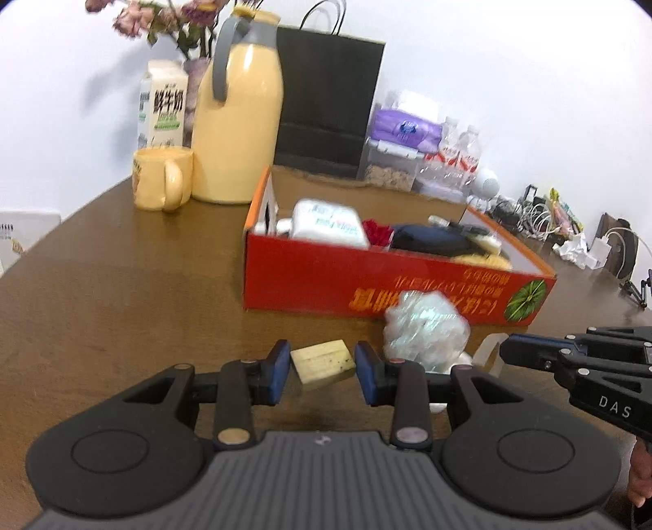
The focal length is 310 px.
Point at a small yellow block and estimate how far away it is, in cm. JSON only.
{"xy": [320, 365], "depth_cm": 14.4}
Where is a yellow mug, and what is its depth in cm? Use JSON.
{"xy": [161, 173], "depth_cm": 35.6}
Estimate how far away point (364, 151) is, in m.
0.578
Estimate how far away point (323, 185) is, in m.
0.419
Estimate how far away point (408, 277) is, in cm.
23.7
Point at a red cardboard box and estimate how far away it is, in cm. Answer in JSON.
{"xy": [288, 274], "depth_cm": 22.6}
